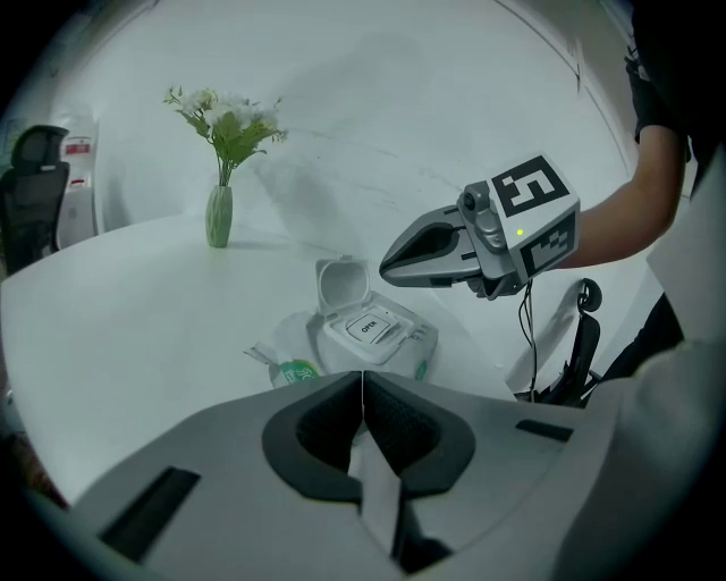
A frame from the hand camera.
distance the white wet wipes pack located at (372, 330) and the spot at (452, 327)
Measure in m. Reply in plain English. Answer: The 3D distance between the white wet wipes pack located at (372, 330) and the spot at (452, 327) comes to 0.259m.
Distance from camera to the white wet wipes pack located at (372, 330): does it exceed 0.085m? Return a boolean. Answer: True
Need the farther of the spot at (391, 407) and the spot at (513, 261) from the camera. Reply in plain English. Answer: Of the spot at (391, 407) and the spot at (513, 261), the camera is farther from the spot at (513, 261).
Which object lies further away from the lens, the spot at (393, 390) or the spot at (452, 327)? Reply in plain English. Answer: Of the two, the spot at (393, 390) and the spot at (452, 327), the farther is the spot at (452, 327).
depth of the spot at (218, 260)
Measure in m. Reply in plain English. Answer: Relative to the camera, the spot at (218, 260) sits at a depth of 0.267m.
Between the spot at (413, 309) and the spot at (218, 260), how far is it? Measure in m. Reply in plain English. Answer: The spot at (218, 260) and the spot at (413, 309) are 0.403m apart.
